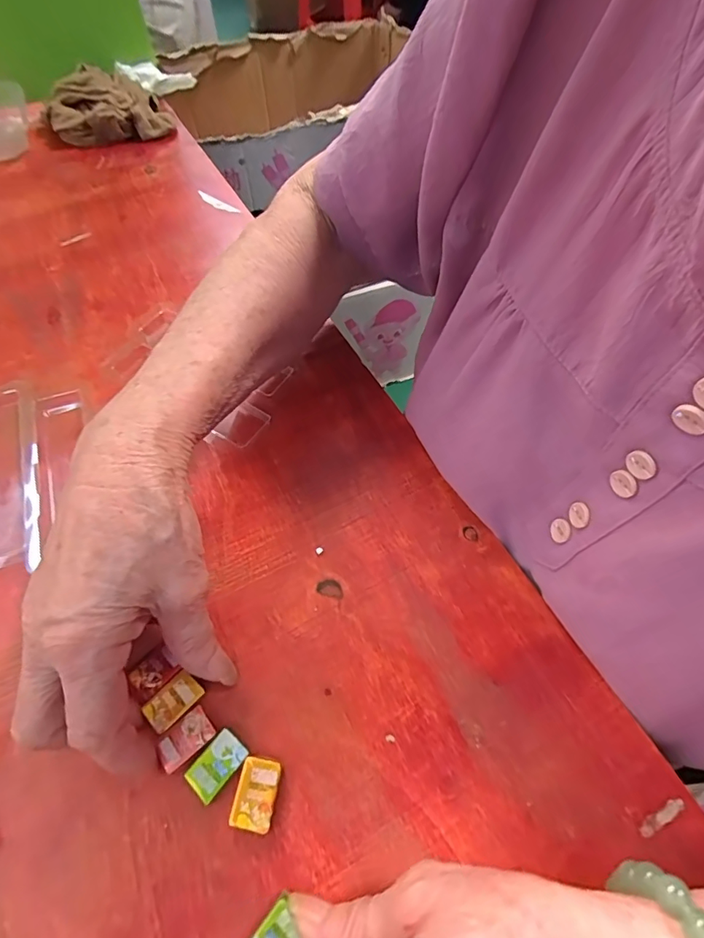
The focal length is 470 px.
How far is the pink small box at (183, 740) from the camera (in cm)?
21.4
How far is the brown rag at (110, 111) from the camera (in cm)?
52.2
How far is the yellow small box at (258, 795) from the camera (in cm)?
20.7
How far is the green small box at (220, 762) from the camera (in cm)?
21.2
